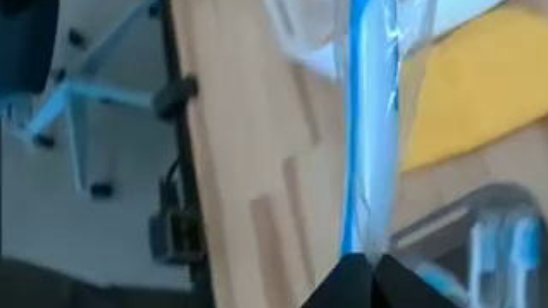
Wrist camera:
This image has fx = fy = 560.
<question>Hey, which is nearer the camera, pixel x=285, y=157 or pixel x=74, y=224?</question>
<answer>Pixel x=285, y=157.</answer>
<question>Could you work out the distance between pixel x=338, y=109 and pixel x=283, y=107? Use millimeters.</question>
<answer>60 mm.</answer>
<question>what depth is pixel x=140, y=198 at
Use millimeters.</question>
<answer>1688 mm.</answer>
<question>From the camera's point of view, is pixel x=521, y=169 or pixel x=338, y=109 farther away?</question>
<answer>Pixel x=338, y=109.</answer>
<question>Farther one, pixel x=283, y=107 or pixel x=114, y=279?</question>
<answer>Pixel x=114, y=279.</answer>
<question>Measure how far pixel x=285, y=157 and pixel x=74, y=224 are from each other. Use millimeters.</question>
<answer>1443 mm.</answer>
